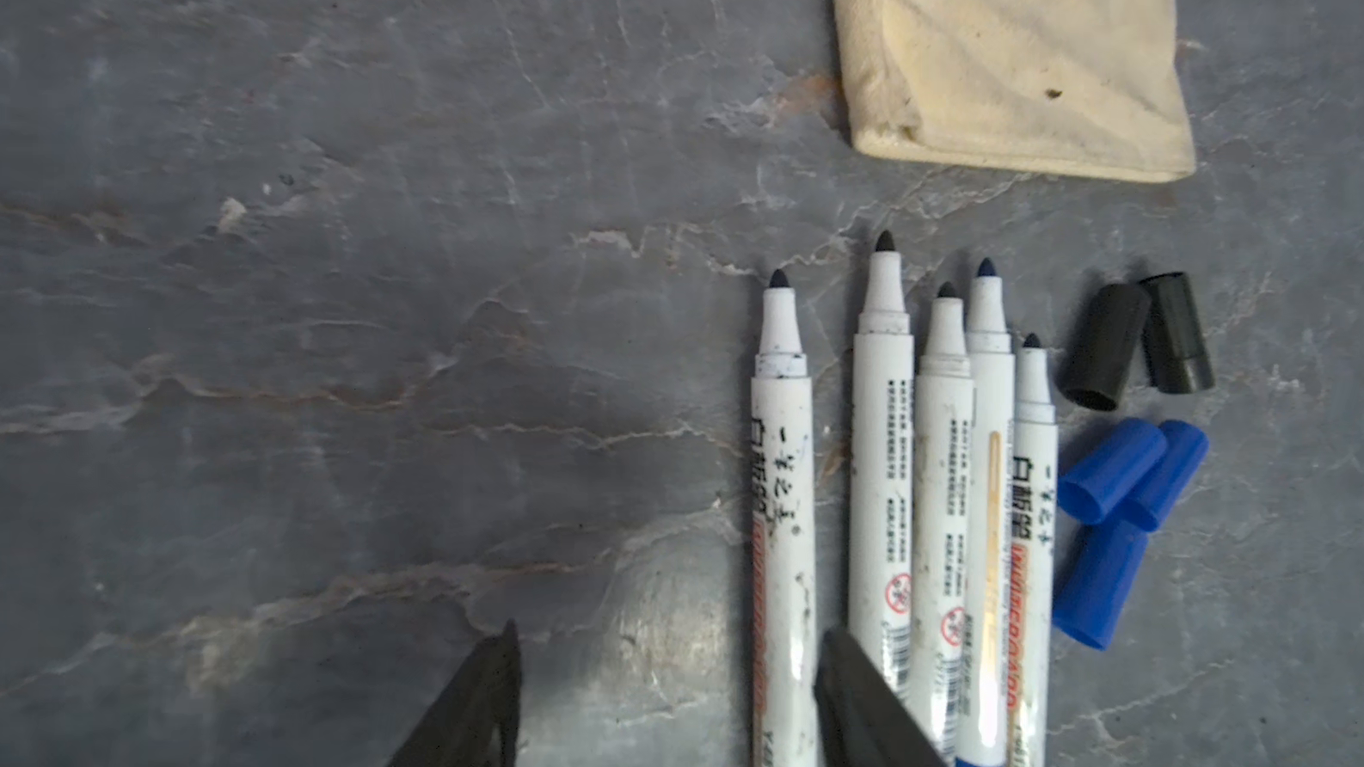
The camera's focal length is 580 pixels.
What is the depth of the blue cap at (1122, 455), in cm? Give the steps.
True size ≈ 3.5 cm
Endpoints: (1069, 513), (1151, 424)
Size in the image = √((1151 − 1069)² + (513 − 424)²) = 121 px
Depth = focal length × true size / size in the image = 580 × 3.5 / 121 = 16.8 cm
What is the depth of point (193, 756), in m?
0.101
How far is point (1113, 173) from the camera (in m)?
0.178
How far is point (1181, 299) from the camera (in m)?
0.177
